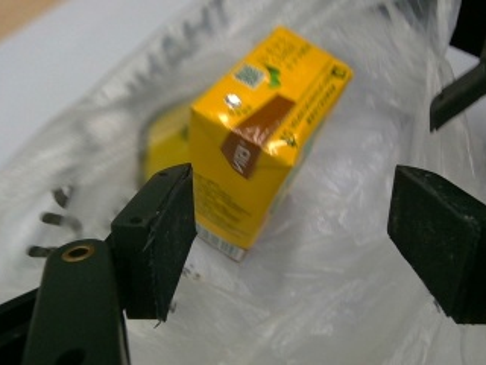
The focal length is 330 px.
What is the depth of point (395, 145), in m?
0.262
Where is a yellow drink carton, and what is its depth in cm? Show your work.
Position in the image: (265, 137)
Edge pixels: (192, 103), (296, 165)
Size in pixels = sqrt((296 - 192)**2 + (165 - 103)**2) = 121 px
Real size ~ 4.1 cm
Depth = focal length * real size / size in pixels = 330 * 4.1 / 121 = 11.2 cm
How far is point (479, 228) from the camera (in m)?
0.068
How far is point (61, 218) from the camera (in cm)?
19.1
